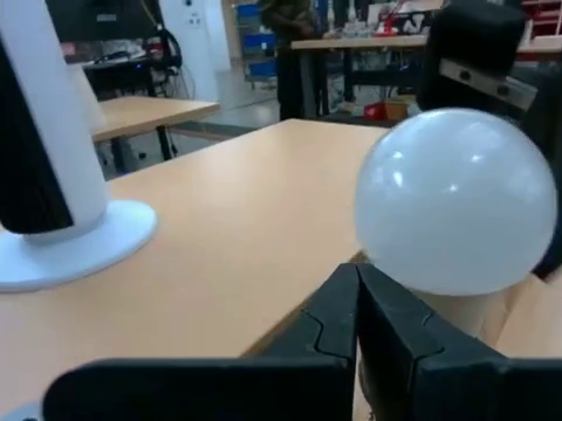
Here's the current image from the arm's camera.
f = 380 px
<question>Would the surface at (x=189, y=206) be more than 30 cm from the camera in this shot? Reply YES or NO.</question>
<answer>YES</answer>
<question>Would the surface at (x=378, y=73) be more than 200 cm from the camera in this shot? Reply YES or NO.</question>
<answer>YES</answer>
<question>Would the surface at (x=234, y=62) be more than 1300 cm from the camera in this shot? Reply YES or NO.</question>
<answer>NO</answer>
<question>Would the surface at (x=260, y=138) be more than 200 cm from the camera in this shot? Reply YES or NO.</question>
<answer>NO</answer>
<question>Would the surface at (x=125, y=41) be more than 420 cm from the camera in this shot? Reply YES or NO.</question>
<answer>NO</answer>
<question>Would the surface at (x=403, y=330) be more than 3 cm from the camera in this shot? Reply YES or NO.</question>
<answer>YES</answer>
